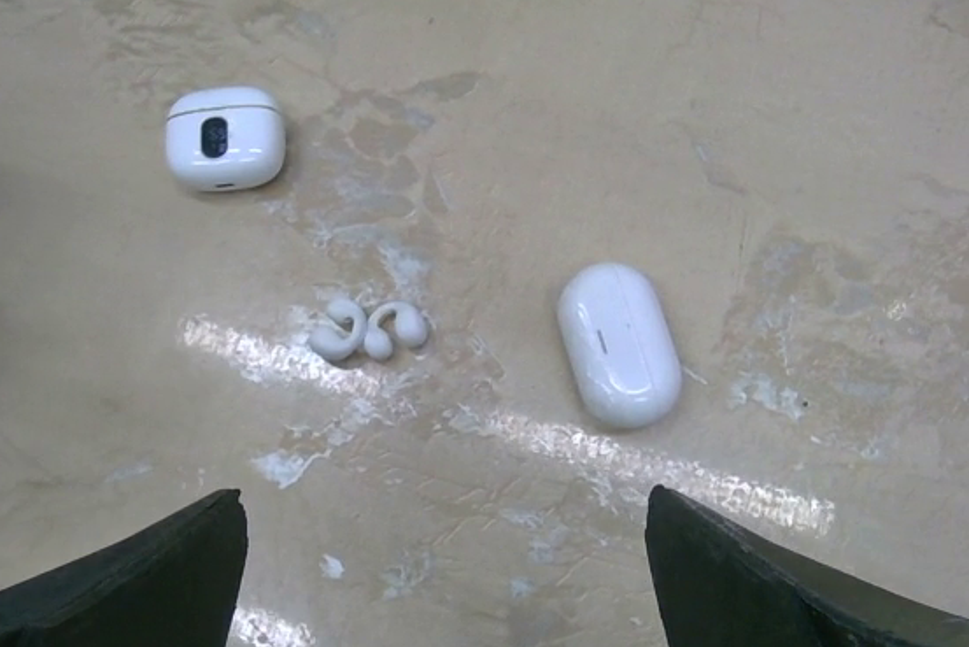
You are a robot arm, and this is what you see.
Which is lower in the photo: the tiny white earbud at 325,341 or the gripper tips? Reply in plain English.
In the photo, the gripper tips appear lower than the tiny white earbud at 325,341.
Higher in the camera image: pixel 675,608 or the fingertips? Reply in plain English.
In the camera image, the fingertips appear higher than pixel 675,608.
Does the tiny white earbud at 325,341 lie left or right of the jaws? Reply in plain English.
My answer: left.
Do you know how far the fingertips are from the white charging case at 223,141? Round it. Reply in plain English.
That's about 0.22 m.
